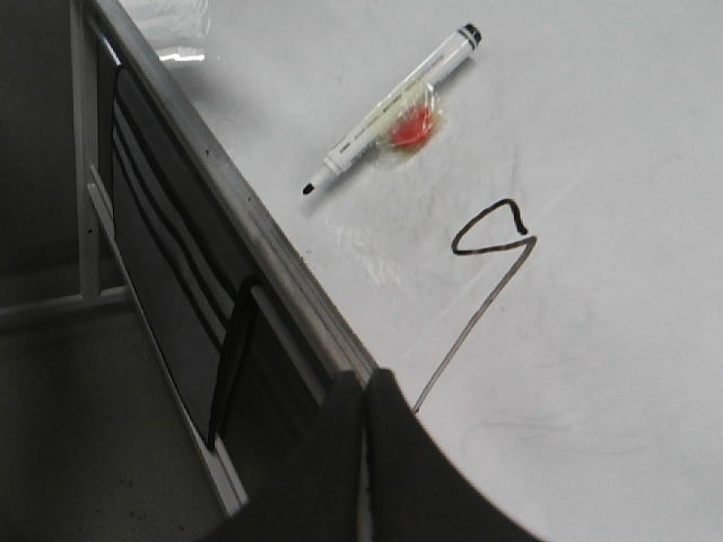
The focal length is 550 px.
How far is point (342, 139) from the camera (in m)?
0.35
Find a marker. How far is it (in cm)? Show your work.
Pixel: (463, 42)
Endpoints: (303, 193), (476, 29)
Apparent span = sqrt((476 - 303)**2 + (193 - 29)**2) = 238 px
Actual span ~ 14.6 cm
Depth = focal length * actual span / apparent span = 550 * 14.6 / 238 = 33.7 cm
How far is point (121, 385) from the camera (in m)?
1.16
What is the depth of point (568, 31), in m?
0.31
